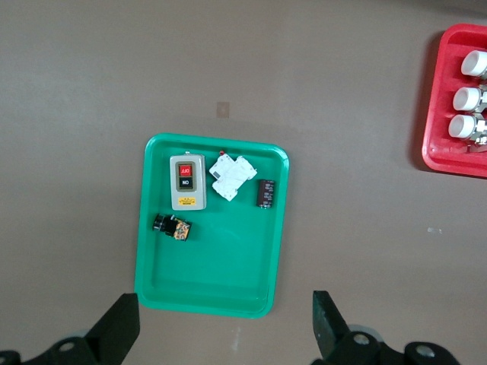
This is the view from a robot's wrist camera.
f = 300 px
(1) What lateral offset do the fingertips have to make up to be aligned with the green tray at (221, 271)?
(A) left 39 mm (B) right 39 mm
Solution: (A) left 39 mm
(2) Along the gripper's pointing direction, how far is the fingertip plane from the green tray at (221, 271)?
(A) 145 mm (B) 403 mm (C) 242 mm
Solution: (B) 403 mm
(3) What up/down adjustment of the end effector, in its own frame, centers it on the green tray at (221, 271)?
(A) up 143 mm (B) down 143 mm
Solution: (B) down 143 mm
